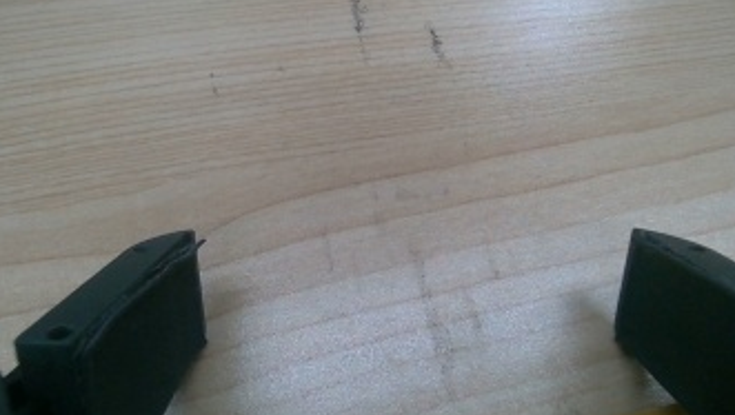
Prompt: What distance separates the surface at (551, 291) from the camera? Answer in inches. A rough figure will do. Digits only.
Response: 4

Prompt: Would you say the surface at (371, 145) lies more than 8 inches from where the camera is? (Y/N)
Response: N.

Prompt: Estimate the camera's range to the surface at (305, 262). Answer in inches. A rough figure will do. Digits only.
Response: 4

